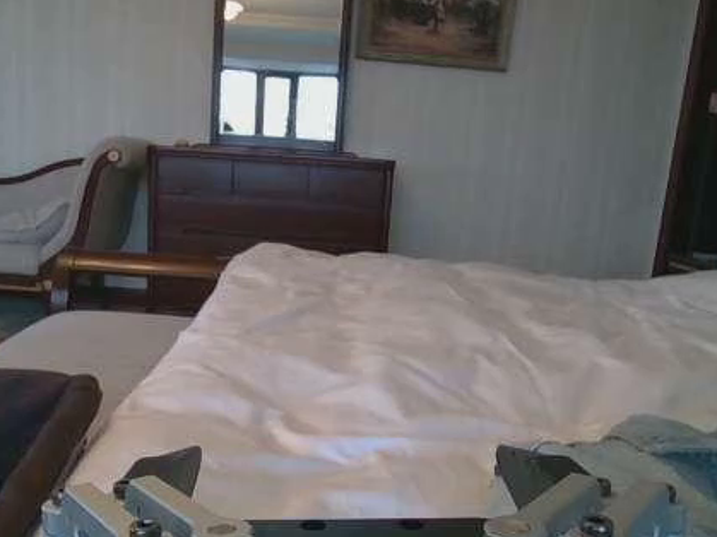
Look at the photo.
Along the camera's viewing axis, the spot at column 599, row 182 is 12.5 feet out.
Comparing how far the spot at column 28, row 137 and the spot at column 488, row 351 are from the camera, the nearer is the spot at column 488, row 351.
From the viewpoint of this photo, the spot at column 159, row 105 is 11.7 feet away.
